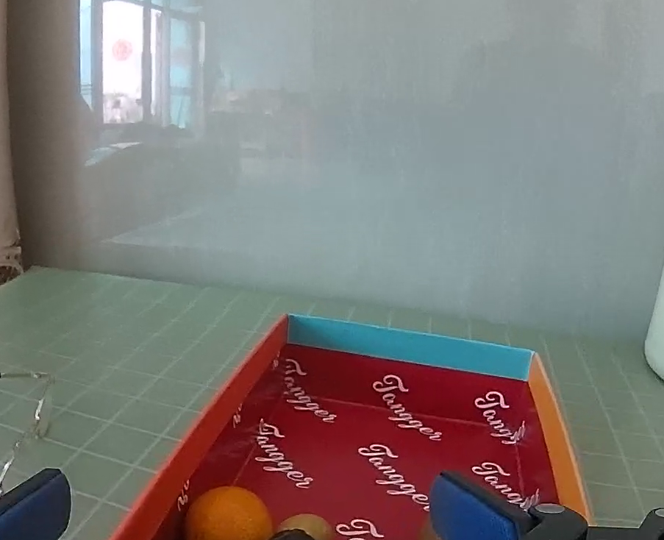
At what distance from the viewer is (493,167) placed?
0.518 metres

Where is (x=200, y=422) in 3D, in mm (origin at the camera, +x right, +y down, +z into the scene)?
(-56, 65, 223)

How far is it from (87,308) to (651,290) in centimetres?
56.6

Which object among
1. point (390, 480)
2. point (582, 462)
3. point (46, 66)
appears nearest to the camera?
point (390, 480)

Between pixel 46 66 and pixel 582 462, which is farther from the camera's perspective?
pixel 46 66

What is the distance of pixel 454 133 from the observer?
519mm

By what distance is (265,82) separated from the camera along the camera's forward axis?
0.545m

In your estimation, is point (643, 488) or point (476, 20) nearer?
point (643, 488)

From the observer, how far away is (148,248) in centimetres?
62.0

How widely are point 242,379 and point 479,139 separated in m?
0.358

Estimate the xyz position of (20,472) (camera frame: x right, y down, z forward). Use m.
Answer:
(-0.167, 0.107, 0.248)

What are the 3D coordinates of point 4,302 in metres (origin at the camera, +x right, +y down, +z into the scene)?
(-0.329, 0.025, 0.485)

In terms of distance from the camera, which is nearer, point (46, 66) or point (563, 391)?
point (563, 391)

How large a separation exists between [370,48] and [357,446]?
0.383 m

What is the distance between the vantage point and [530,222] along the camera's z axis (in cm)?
52.2

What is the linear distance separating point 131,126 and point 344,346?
0.397 m

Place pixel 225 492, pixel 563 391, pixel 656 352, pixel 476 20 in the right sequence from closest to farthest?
1. pixel 225 492
2. pixel 563 391
3. pixel 656 352
4. pixel 476 20

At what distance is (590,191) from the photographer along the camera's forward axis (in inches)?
19.71

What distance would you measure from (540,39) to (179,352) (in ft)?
1.443

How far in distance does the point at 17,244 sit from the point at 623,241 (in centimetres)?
69.5

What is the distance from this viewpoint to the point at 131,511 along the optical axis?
163mm

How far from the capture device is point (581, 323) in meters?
0.529

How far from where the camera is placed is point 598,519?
0.258 meters
